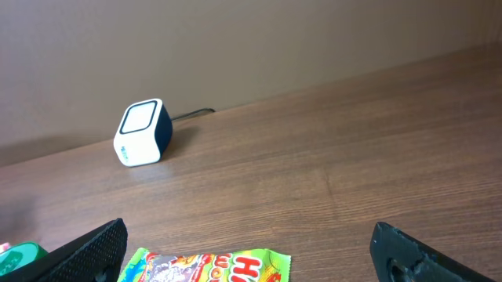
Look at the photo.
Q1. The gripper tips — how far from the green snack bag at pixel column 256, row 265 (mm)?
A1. Close to 163 mm.

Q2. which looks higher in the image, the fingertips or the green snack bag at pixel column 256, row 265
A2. The fingertips are higher in the image.

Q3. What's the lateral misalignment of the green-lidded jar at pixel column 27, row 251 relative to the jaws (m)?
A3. Estimate: 0.213 m to the left.

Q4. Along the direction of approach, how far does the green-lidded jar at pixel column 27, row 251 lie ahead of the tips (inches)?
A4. Around 4.0 in forward.

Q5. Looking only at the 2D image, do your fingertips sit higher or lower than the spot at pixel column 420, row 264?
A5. In the 2D image, the fingertips appear higher than the spot at pixel column 420, row 264.

